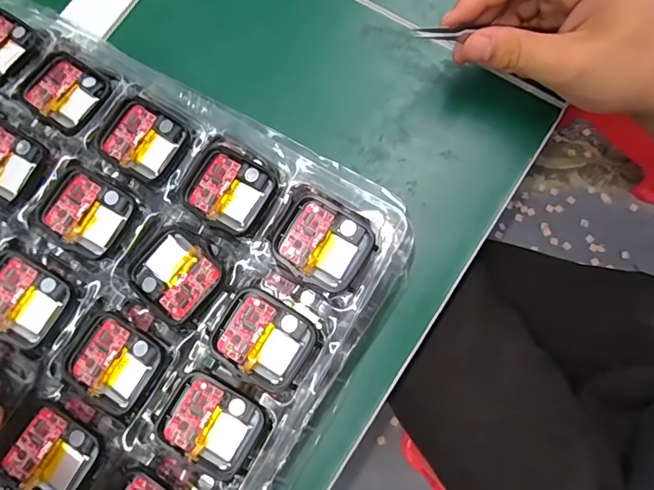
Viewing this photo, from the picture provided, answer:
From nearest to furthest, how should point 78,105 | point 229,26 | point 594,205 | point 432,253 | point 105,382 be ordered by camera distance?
point 105,382 < point 78,105 < point 432,253 < point 229,26 < point 594,205

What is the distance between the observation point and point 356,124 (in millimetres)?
294

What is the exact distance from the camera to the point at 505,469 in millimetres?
351

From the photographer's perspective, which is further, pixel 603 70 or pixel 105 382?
pixel 603 70

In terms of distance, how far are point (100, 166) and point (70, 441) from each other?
0.435 ft

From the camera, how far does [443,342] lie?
34.7 cm

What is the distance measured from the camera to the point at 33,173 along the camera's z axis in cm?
22.9

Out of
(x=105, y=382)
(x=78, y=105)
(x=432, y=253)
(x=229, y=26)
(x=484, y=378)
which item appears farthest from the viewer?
(x=484, y=378)

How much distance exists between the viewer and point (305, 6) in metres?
0.32

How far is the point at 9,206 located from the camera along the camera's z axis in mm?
226

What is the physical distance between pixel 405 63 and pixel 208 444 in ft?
0.84

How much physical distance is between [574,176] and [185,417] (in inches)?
43.20

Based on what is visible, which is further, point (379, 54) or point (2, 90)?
point (379, 54)

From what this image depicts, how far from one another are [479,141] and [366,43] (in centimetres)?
10.2

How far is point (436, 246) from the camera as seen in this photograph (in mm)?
281

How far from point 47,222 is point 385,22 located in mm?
247

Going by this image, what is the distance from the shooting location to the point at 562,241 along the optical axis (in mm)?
1012

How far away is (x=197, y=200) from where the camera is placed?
0.732 feet

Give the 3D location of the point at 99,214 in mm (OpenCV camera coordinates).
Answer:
(-115, -15, 224)

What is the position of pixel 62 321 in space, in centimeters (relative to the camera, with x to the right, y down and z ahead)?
(-13.0, 3.7, 21.7)

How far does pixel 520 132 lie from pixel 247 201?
0.632 ft

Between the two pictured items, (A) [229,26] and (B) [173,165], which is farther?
(A) [229,26]

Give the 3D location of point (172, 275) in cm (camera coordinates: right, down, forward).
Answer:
(-7.5, 1.5, 21.4)
